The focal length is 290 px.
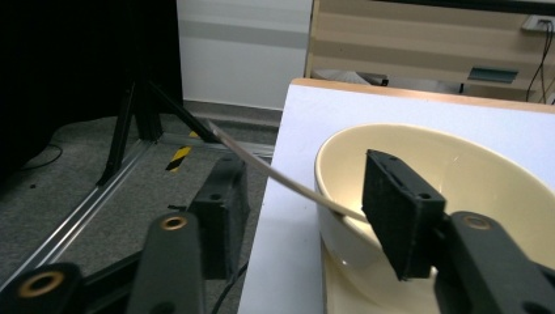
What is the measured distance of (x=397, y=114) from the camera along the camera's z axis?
1.195ft

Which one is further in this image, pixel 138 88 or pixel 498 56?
pixel 498 56

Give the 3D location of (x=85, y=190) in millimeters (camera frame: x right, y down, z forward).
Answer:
(-716, 127, 1049)

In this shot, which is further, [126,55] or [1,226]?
[126,55]

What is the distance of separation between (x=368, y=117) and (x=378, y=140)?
0.168 meters

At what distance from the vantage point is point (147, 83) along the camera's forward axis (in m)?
1.155

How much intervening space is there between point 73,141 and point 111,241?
2.192 feet

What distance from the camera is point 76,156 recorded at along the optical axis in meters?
1.208

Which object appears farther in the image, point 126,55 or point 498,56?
point 498,56

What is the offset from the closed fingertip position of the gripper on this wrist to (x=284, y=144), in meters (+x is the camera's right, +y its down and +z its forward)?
(-0.003, -0.019, 0.173)

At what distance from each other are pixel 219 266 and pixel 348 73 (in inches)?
76.88

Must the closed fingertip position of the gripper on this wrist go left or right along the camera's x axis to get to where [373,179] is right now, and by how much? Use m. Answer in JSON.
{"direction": "right", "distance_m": 0.022}

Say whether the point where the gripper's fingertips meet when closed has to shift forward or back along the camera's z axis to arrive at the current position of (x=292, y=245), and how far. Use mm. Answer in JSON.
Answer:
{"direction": "forward", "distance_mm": 74}

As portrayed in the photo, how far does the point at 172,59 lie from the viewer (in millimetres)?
1150

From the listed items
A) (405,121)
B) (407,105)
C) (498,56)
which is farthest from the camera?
(498,56)

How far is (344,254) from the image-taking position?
5.11 inches

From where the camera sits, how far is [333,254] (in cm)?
14.6

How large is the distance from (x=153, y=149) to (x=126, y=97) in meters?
0.259

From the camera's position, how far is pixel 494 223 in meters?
0.067

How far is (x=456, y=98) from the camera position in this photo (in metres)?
0.477

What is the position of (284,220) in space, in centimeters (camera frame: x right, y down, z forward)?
(0.5, 4.6, 20.5)

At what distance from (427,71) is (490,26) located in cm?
29.3

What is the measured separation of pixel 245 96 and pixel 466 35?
42.27 inches

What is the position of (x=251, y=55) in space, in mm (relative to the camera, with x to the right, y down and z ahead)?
(-127, -485, 1366)

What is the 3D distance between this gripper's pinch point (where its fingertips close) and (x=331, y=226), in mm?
29

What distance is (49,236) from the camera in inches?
34.51

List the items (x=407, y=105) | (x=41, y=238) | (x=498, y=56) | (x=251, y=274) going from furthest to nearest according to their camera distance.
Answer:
(x=498, y=56) → (x=41, y=238) → (x=407, y=105) → (x=251, y=274)
